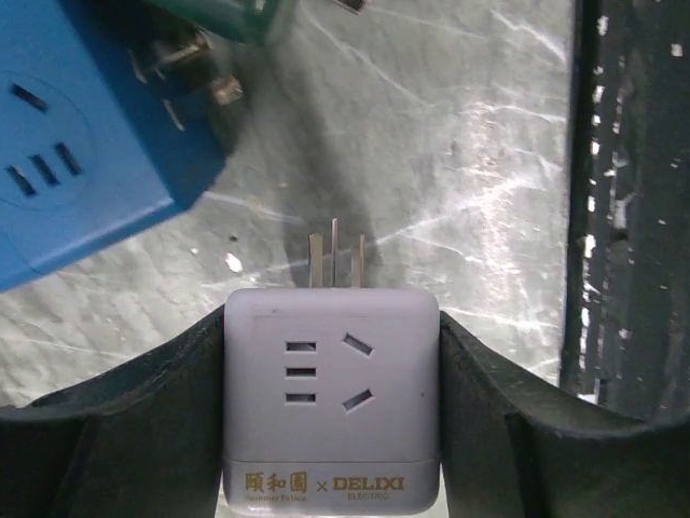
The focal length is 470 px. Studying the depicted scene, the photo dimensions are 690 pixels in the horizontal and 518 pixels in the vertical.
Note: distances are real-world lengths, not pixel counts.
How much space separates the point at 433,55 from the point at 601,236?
0.331 feet

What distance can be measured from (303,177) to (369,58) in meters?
0.05

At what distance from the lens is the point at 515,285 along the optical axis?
19.7cm

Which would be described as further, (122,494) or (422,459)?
(422,459)

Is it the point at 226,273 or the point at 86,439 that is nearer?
the point at 86,439

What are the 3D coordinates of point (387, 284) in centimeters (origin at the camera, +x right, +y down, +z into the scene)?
(1.8, 1.1, 19.3)

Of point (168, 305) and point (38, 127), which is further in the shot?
point (168, 305)

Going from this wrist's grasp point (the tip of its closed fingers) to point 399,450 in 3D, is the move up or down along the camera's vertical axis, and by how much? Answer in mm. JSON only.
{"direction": "down", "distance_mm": 31}

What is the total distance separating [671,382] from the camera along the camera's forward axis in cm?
21.9

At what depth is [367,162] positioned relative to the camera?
0.565 feet

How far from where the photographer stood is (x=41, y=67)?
0.329 feet

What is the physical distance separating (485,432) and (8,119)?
0.397 feet

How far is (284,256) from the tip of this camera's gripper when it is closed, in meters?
0.05

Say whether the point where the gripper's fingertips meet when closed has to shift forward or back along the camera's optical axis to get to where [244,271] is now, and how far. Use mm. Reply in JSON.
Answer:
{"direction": "forward", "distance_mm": 38}

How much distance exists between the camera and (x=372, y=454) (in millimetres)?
118

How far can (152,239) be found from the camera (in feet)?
0.59

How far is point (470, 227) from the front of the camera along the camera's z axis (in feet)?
0.61

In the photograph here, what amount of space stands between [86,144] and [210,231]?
0.246 ft

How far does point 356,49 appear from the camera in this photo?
0.514ft

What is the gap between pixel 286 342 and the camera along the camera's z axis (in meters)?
0.12

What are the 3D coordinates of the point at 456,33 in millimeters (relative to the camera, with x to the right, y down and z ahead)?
(38, -76, 156)

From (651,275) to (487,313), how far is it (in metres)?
0.07

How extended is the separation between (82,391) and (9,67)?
0.233ft

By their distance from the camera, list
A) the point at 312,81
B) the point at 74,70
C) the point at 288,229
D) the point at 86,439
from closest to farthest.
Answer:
the point at 86,439, the point at 74,70, the point at 312,81, the point at 288,229

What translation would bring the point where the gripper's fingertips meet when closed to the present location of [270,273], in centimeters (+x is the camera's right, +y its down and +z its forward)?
(-2.8, -1.2, 3.9)

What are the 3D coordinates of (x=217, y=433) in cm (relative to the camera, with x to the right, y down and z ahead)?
(-3.3, 4.5, 11.9)

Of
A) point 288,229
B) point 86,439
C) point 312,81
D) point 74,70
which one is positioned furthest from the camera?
point 288,229
